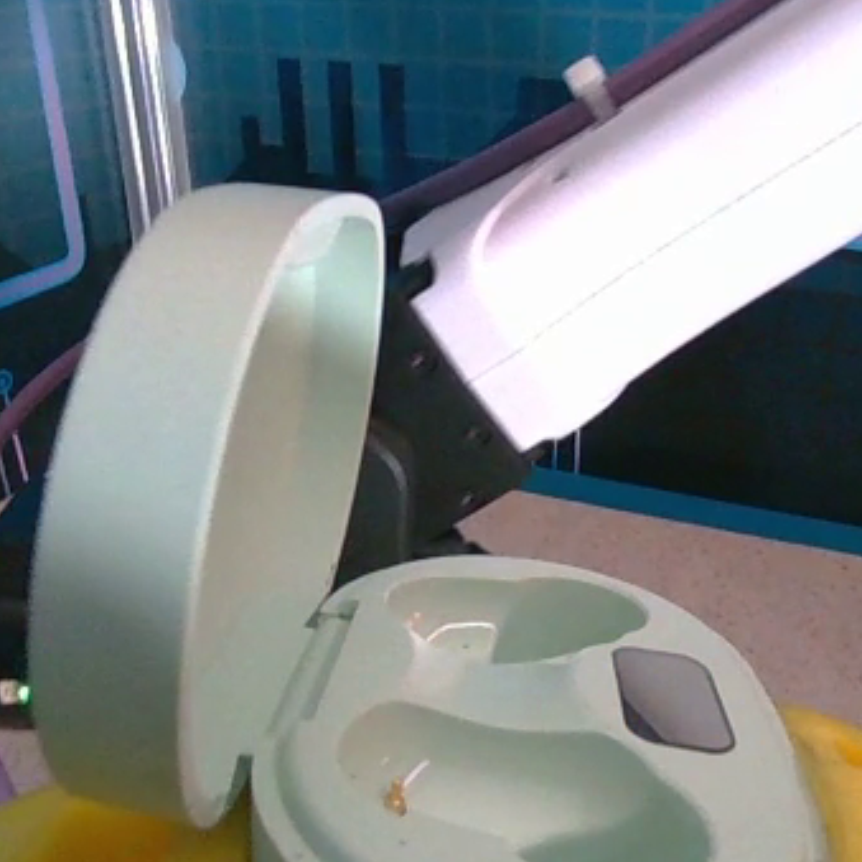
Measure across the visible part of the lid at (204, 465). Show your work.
Physical size ≈ 3.8 cm
Endpoints: (132, 806), (263, 186)
Apparent size = sqrt((263 - 132)^2 + (806 - 186)^2) = 634 px
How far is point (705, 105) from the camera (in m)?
0.21
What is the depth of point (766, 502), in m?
0.74
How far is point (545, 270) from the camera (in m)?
0.22
